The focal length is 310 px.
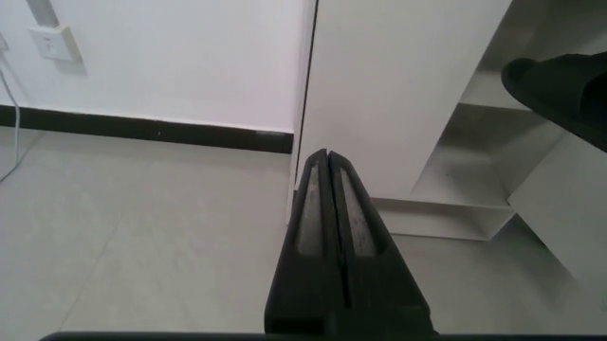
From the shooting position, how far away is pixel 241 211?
596 millimetres

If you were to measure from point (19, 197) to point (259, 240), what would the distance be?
45.3cm

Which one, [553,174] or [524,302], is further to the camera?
[524,302]

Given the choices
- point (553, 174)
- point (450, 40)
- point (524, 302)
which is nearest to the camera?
point (450, 40)

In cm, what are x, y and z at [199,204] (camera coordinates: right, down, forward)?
(-19.5, 6.2, 59.7)

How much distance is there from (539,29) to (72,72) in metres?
0.843

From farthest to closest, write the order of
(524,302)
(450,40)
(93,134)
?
1. (93,134)
2. (524,302)
3. (450,40)

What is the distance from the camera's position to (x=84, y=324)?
1.421 feet

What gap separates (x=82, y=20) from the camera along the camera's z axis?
0.535m

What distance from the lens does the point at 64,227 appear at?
20.99 inches

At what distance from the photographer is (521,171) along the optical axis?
505 millimetres

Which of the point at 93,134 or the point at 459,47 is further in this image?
the point at 93,134

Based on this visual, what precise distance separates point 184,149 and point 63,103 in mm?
258

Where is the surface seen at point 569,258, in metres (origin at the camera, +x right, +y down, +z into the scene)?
(0.374, 0.120, 0.419)

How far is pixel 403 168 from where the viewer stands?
0.474 metres

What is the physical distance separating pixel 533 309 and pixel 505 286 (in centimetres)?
5.1

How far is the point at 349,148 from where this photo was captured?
17.60 inches

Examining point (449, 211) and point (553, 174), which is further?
point (449, 211)

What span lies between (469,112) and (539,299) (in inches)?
14.73

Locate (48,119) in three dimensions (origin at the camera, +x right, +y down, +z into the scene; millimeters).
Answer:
(-541, -112, 658)

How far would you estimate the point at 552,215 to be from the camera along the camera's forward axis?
0.442m

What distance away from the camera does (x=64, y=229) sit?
0.530m

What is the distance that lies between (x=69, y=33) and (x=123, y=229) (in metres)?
0.363
